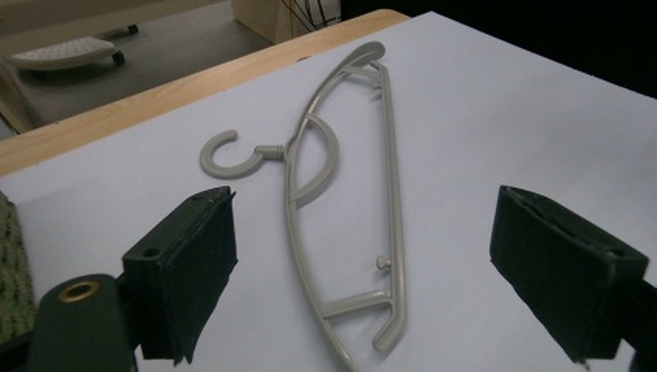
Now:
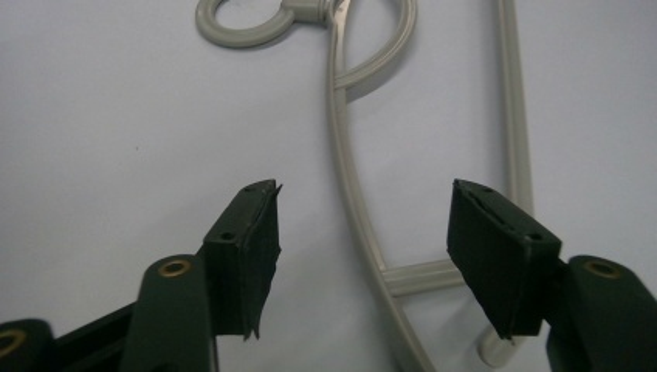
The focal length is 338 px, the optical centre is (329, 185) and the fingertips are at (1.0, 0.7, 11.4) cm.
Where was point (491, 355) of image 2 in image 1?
[379, 343]
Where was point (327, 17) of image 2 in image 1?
[283, 156]
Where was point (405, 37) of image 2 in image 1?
[333, 163]
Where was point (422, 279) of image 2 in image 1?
[342, 306]
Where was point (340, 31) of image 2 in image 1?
[291, 164]
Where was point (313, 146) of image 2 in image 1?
[277, 237]
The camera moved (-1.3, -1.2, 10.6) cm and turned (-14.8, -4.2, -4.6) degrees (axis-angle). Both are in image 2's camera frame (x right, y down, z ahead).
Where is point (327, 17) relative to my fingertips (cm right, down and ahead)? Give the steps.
In image 1: (283, 156)
Lens distortion: small
Corrected for the turn = (283, 156) rotated by (14.8, 4.2, 4.6) degrees = (312, 62)
Parallax in y = 62 − 17 = 45 px
Pixels from centre = 62 − 185 = -123 px
Depth = (focal length × move down − pixels from centre × move ahead) / parallax = (338 × (-1.2) − (-123) × 10.6) / 45 = (-405.6 − (-1303.8)) / 45 = 898.2 / 45 = 20.0 cm
Right of the camera = (x − centre x) × depth / focal length = (327 − 329) × 20.0 / 338 = -0.1 cm
Down from the camera = (y − centre y) × depth / focal length = (17 − 185) × 20.0 / 338 = -9.9 cm
From the fingertips = (right, down, depth) − fingertips = (-0.1, -9.9, 20.0) − (1.0, 0.7, 11.4) = (-1.1, -10.6, 8.6) cm
Between the fingers? no
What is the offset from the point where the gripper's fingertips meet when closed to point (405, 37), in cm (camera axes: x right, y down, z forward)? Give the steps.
In image 1: (333, 163)
Lens distortion: small
Corrected for the turn = (333, 163) rotated by (14.8, 4.2, 4.6) degrees = (364, 73)
Parallax in x = 364 − 405 = -41 px
Pixels from centre = 364 − 329 = 35 px
Depth = (focal length × move right − pixels from centre × move ahead) / parallax = (338 × (-1.3) − 35 × 10.6) / (-41) = (-439.4 − 371) / (-41) = -810.4 / (-41) = 19.8 cm
Right of the camera = (x − centre x) × depth / focal length = (405 − 329) × 19.8 / 338 = 4.5 cm
Down from the camera = (y − centre y) × depth / focal length = (37 − 185) × 19.8 / 338 = -8.7 cm
From the fingertips = (right, down, depth) − fingertips = (4.5, -8.7, 19.8) − (1.0, 0.7, 11.4) = (3.5, -9.4, 8.4) cm
Between the fingers? no
